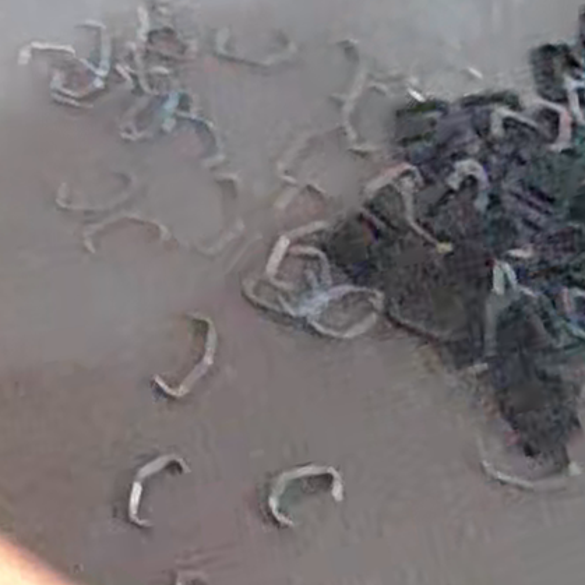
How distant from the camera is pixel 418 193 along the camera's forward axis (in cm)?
49.6

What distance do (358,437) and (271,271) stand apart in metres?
0.082

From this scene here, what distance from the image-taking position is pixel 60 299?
493mm

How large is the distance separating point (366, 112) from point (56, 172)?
0.478ft

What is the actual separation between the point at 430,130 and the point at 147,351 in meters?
0.162

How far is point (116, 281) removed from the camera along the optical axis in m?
0.496

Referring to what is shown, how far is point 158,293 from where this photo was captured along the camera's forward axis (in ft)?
1.616

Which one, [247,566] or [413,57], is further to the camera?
[413,57]

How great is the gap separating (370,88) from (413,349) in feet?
0.408

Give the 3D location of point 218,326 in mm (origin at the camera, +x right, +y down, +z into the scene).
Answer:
(-32, 15, 487)

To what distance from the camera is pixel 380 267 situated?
1.610ft

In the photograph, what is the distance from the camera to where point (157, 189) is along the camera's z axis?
506mm

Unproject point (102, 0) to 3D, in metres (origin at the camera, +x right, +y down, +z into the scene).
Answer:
(-0.091, -0.141, 0.527)

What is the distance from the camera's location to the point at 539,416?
471 millimetres

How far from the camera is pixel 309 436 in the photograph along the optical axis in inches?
18.66

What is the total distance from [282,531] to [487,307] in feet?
0.422

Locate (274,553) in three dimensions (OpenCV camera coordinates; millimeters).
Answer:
(-8, 107, 463)

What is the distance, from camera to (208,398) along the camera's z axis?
47.9 centimetres

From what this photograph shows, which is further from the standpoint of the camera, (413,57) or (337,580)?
(413,57)

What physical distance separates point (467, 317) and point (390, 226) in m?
0.053
